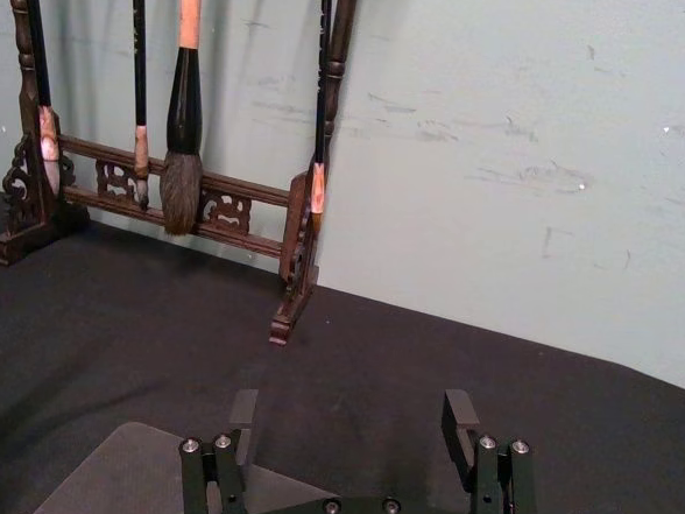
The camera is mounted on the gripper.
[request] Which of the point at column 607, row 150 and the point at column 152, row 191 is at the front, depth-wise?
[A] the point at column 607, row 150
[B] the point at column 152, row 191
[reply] [A] the point at column 607, row 150
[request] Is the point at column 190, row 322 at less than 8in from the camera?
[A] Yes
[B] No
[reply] [B] No
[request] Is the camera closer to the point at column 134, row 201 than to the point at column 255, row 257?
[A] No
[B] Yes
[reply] [B] Yes
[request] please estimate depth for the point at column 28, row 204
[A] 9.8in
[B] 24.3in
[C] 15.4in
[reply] [C] 15.4in
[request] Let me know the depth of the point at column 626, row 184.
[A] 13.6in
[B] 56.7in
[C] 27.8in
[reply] [A] 13.6in
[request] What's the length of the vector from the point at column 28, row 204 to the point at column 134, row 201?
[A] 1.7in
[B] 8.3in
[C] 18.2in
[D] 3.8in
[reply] [D] 3.8in
